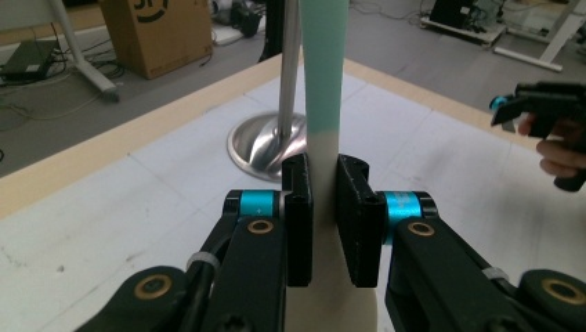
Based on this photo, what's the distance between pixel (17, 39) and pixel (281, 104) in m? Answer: 2.37
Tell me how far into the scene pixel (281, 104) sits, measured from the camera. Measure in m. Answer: 0.36
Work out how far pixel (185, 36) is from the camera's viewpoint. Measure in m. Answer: 1.78
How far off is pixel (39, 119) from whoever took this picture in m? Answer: 1.36
